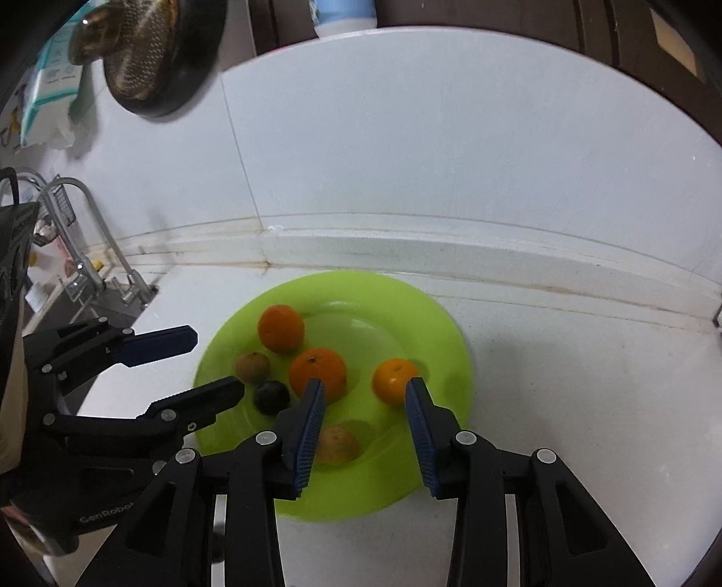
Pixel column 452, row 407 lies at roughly one hundred sixty-four millimetres from the camera.
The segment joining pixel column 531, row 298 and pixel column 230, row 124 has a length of three hundred sixty-one millimetres.
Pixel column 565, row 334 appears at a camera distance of two hundred ten millimetres.
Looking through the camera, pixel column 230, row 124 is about two hundred eighteen millimetres away.
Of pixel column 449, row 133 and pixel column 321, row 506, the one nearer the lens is pixel column 321, row 506.
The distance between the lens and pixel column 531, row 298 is two hundred forty-seven millimetres.
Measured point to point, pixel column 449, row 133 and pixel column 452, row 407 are two hundred eleven millimetres apart.
